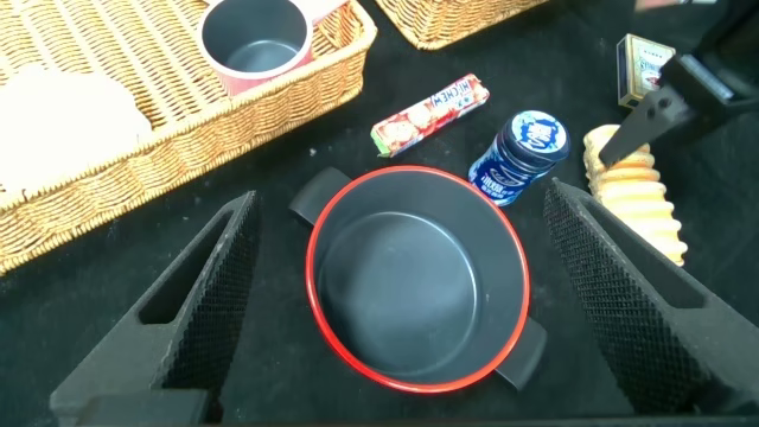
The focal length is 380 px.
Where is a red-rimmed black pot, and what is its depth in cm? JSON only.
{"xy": [418, 274], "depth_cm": 30.8}
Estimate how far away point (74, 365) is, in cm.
24.9
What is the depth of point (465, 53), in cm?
41.4
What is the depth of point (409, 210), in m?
0.313
